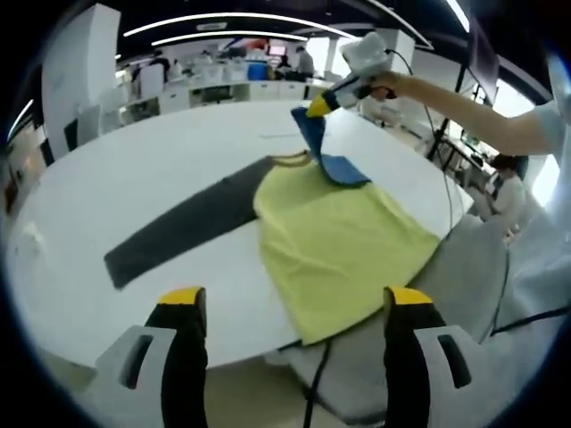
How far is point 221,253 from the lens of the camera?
11.03 inches

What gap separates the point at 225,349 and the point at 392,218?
40.3cm

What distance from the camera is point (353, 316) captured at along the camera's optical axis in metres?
0.228

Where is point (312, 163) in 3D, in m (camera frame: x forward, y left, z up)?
(0.510, -0.053, 0.126)

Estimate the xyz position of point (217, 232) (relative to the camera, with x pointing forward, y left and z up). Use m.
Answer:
(0.308, 0.132, -0.040)

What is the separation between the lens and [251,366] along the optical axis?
165 mm

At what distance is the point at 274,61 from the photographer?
13.288 ft

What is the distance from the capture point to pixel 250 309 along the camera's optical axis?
0.223 meters

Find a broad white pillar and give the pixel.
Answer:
(76,71)

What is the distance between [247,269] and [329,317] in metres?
0.138

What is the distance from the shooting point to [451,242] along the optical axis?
355 mm

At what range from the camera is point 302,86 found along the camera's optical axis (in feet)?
7.405

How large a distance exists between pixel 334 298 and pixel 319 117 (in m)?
0.312

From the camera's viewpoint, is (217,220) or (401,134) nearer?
(217,220)

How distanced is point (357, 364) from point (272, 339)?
11.9cm

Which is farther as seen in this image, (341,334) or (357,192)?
(357,192)

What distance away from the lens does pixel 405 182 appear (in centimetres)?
52.7
